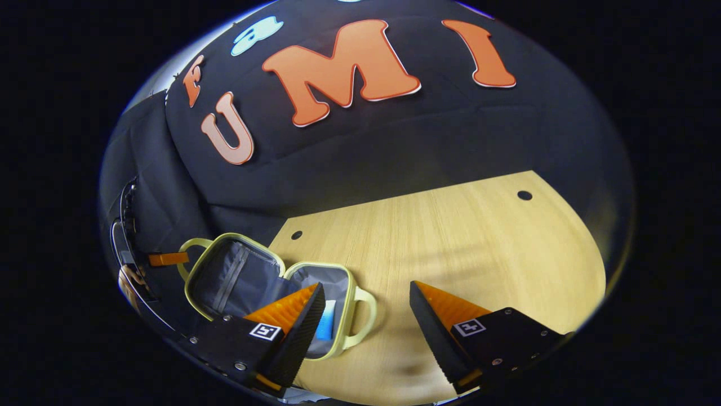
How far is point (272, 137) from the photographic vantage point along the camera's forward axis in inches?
19.10

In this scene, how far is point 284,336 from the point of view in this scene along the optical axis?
0.217ft

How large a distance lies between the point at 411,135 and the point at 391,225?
31.7 centimetres

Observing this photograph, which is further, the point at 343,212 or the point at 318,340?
the point at 343,212

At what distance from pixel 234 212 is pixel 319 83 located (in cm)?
78.2

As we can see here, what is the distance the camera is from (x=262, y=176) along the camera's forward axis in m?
0.613

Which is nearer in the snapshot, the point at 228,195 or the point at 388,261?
the point at 388,261

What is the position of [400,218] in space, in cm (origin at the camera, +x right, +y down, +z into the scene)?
(12.4, 3.7, 58.0)

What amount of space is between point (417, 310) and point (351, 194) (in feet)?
1.888

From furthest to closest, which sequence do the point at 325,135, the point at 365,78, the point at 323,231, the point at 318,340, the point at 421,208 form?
the point at 323,231, the point at 421,208, the point at 325,135, the point at 365,78, the point at 318,340

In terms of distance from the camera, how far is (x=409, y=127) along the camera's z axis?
44.0 cm

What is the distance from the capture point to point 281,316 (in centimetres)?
8.7

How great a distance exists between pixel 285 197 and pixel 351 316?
1.875 feet

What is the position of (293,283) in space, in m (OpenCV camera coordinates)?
(-0.191, 0.238, 0.444)

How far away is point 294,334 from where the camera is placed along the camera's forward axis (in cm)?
7.0

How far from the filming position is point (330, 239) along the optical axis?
619mm

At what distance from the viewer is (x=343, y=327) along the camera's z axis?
27.5 centimetres
